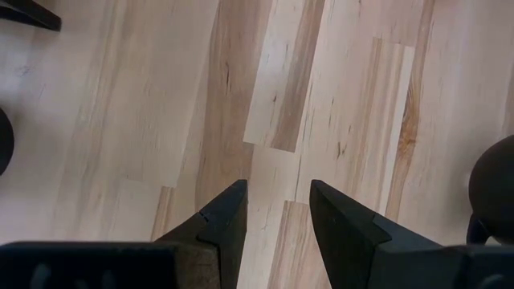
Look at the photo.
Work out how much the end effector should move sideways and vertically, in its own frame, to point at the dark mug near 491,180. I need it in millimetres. right: 163 millimetres, then down: 33 millimetres
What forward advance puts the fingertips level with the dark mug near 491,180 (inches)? approx. 3.0 inches
